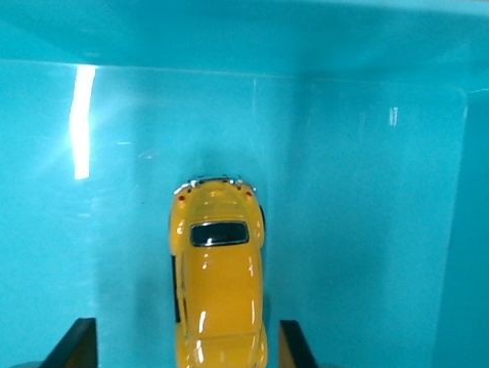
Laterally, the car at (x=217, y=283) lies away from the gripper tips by twelve millimetres right.
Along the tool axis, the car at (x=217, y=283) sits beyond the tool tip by eight millimetres.
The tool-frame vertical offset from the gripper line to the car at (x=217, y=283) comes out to nineteen millimetres up.
